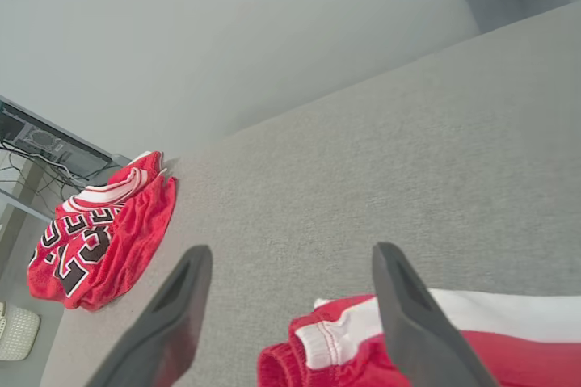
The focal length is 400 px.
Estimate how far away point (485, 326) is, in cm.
18.9
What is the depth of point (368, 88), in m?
0.367
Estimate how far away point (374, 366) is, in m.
0.190
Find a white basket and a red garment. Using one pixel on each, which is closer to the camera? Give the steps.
White basket: at (6, 327), depth: about 127.4 cm
Red garment: at (106, 230), depth: about 47.5 cm
Compare the depths: 47.5 < 127.4
Closer to the camera: red garment
